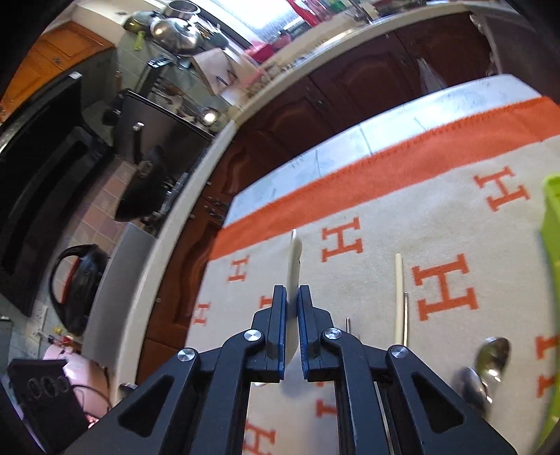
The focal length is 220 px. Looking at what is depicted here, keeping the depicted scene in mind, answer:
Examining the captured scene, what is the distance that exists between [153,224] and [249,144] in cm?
49.9

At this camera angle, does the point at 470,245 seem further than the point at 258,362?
Yes

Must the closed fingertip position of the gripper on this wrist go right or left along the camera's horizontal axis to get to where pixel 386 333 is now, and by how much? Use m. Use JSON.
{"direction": "right", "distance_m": 0.072}

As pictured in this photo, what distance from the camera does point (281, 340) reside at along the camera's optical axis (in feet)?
0.256

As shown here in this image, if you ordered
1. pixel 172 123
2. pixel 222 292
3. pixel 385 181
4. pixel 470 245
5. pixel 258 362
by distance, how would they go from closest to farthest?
pixel 258 362 < pixel 470 245 < pixel 385 181 < pixel 222 292 < pixel 172 123

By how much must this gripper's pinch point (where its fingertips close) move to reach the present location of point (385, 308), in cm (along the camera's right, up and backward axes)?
(7.4, -1.6, -2.1)

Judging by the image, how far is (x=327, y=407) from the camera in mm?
132

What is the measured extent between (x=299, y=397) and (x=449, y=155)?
0.912 feet

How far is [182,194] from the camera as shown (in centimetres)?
52.7

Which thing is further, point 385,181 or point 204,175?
point 204,175

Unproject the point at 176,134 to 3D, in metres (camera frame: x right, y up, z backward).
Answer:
(-0.462, 0.435, -0.711)

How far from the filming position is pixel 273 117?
74.0cm

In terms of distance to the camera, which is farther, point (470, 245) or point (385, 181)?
point (385, 181)

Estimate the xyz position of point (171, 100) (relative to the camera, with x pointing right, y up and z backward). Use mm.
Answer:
(-590, 699, -784)

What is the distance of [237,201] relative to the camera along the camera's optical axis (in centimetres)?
48.5

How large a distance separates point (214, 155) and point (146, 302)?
0.497 m

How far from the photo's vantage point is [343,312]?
174mm

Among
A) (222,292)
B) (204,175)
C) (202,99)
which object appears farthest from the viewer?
(202,99)

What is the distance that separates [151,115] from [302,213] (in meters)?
0.792

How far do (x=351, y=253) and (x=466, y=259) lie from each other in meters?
0.109

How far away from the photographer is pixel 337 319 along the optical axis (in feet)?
0.572

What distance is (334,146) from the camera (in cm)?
33.0

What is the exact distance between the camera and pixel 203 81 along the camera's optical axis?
28.15 inches

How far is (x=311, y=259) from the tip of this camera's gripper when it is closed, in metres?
0.106

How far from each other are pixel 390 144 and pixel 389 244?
15.1 cm

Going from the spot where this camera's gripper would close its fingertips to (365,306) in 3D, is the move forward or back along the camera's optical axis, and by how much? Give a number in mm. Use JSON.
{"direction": "forward", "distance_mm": 34}

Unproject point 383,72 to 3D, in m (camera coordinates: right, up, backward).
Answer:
(0.323, 0.580, -0.519)
